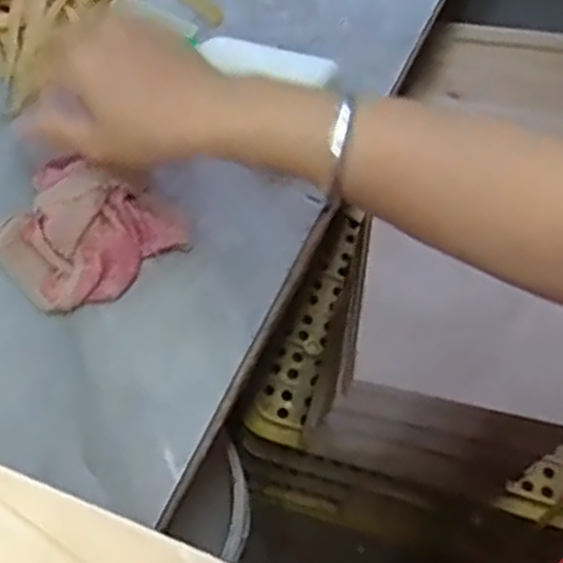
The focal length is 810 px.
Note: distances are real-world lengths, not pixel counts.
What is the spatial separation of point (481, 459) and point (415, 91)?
0.528 m

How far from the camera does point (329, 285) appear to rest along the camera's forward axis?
37.00 inches

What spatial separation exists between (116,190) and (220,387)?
13.7 centimetres

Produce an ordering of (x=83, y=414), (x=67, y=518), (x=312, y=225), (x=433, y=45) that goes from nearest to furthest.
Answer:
(x=67, y=518) < (x=83, y=414) < (x=312, y=225) < (x=433, y=45)

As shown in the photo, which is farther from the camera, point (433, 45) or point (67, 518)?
point (433, 45)

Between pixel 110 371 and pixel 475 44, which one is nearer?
pixel 110 371

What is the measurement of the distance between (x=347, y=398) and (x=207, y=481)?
0.196 meters

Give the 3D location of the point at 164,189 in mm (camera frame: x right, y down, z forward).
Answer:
(-76, -60, 521)

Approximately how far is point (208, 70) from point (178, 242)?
4.76 inches

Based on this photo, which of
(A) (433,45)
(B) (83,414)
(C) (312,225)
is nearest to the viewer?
(B) (83,414)

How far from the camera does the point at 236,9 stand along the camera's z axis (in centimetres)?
61.6

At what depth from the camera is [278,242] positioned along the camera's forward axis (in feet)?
1.734

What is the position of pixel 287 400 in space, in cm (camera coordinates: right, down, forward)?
(0.5, 12.5, 88.0)

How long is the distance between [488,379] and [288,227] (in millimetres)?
223

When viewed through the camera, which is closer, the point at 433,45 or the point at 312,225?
the point at 312,225

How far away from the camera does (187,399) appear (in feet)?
1.604

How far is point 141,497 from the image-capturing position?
0.456 m

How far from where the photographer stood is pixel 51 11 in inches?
22.05

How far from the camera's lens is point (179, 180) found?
0.523 m

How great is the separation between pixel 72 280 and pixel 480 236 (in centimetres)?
24.2

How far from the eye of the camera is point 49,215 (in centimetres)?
49.4

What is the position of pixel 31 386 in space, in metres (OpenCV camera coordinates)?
(-0.148, 0.062, 0.475)

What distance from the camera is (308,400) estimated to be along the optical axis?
0.877 metres
